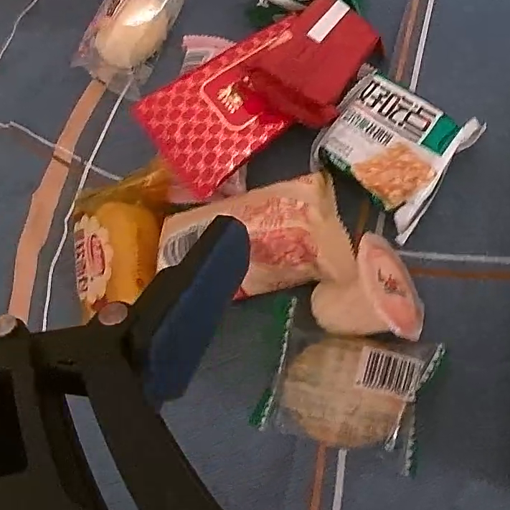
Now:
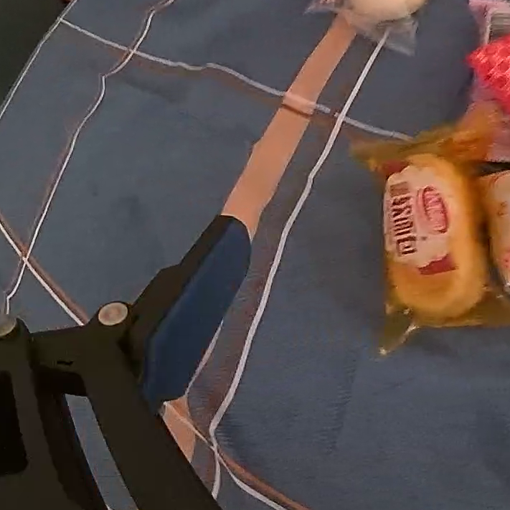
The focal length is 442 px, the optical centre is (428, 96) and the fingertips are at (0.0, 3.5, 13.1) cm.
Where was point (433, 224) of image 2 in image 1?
[96, 267]
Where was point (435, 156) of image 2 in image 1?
[120, 201]
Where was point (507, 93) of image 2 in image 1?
[164, 141]
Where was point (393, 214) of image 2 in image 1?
[77, 257]
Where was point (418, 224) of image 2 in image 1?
[88, 266]
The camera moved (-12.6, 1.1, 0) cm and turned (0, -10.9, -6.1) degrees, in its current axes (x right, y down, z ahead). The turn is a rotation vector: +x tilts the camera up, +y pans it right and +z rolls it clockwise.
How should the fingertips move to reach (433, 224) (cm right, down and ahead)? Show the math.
In image 1: (96, 267)
Lens distortion: too large to triangulate
Estimated depth ≈ 16.9 cm
Right of the camera ≈ 0.2 cm
Down from the camera ≈ 5.1 cm
From the fingertips = (right, down, depth) - fingertips = (0.2, 5.1, 16.9) - (0.0, 3.5, 13.1) = (0.2, 1.6, 3.8) cm
If I closed now, would that point be between the fingertips? no
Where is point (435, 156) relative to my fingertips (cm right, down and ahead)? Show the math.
In image 1: (120, 201)
Lens distortion: too large to triangulate
Estimated depth ≈ 19.1 cm
Right of the camera = (x - centre x) × depth / focal length = (435 - 428) × 19.1 / 442 = 0.3 cm
Down from the camera = (y - centre y) × depth / focal length = (156 - 96) × 19.1 / 442 = 2.6 cm
From the fingertips = (right, down, depth) - fingertips = (0.3, 2.6, 19.1) - (0.0, 3.5, 13.1) = (0.3, -0.9, 6.0) cm
If I closed now, would that point be between the fingertips? no
